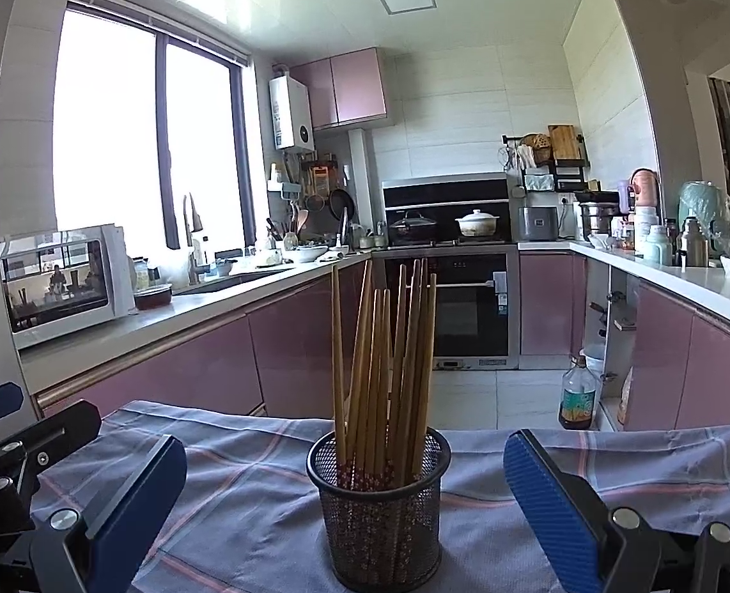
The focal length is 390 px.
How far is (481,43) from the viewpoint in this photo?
2.406 metres

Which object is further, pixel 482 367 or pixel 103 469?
pixel 482 367

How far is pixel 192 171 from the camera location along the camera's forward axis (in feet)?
6.405

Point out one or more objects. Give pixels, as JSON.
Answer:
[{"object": "mesh holder", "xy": [380, 517]}]

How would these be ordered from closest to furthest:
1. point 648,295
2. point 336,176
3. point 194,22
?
point 648,295, point 194,22, point 336,176

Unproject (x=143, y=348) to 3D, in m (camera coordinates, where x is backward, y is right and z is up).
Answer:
(-0.778, -0.498, -0.110)

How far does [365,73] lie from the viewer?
2533 mm

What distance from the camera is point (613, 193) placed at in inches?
67.15

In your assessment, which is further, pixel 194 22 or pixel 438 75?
pixel 438 75

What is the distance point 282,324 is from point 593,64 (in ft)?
7.648

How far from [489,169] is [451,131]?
15.55 inches

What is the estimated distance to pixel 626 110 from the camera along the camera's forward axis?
152.6 centimetres

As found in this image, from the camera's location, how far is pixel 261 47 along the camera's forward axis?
7.406 feet

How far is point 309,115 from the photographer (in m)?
2.657

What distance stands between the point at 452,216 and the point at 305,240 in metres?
1.018

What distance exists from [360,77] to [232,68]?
0.912 m

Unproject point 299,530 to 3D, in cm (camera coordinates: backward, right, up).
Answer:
(-28.0, -5.3, -19.2)

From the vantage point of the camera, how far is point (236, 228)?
7.811ft
